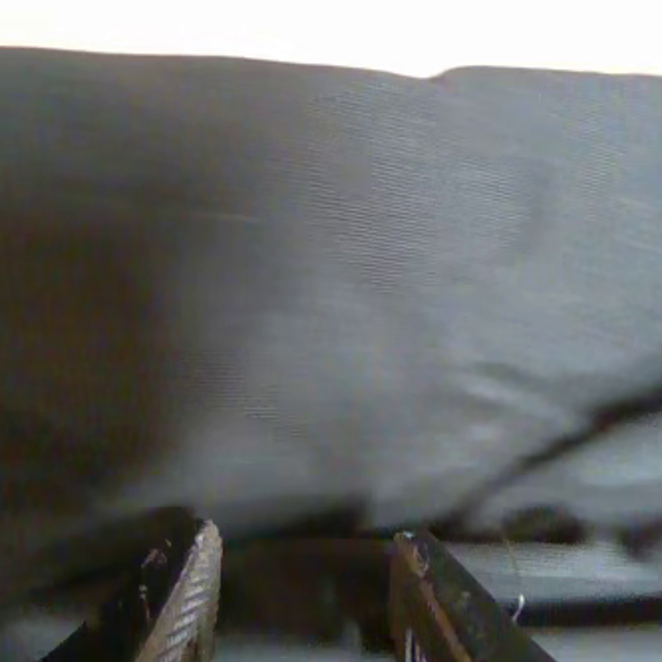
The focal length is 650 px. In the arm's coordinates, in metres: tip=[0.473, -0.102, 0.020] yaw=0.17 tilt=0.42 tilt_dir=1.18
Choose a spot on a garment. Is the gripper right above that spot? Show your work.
Garment: at (521, 305)
Going straight down, the gripper lands at: (273, 494)
Gap right in the image ≈ 0.050 m
Gap up in the image ≈ 0.035 m
Image right, in the arm's axes = (cos(yaw), sin(yaw)) = (cos(0.17), sin(0.17)) = (0.986, 0.169)
Image up, in the arm's axes = (-sin(yaw), cos(yaw)) = (-0.169, 0.986)
Move = gap right * image right + gap up * image up = 0.050 * (0.986, 0.169) + 0.035 * (-0.169, 0.986) = (0.043, 0.043) m
New position = tip + move = (0.473, -0.102) + (0.043, 0.043) = (0.516, -0.059) m
Length of the move = sqrt(0.043^2 + 0.043^2) = 0.061 m
Lined up (within 0.02 m)? 0.061 >= 0.02, so no
